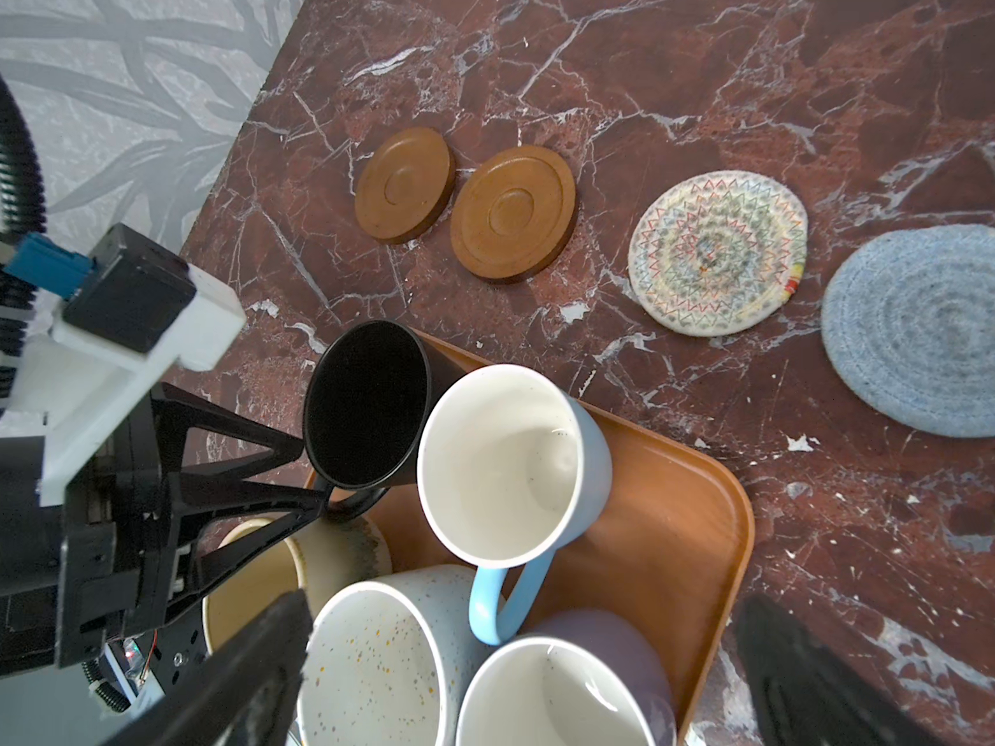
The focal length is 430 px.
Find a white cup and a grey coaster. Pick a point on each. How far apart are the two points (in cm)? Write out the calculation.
White cup: at (513, 452), depth ≈ 27.5 cm
Grey coaster: at (963, 322), depth ≈ 21.6 cm
Offset across the image ≈ 23.7 cm
Depth offset = 27.5 − 21.6 = 5.9 cm
Distance = √(offset across the image² + depth offset²) = √(23.7² + 5.9²) = 24.4 cm
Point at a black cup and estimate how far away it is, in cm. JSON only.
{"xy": [381, 378], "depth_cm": 27.7}
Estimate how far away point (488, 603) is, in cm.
18.9
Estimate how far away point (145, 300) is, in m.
0.141
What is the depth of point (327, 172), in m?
0.473
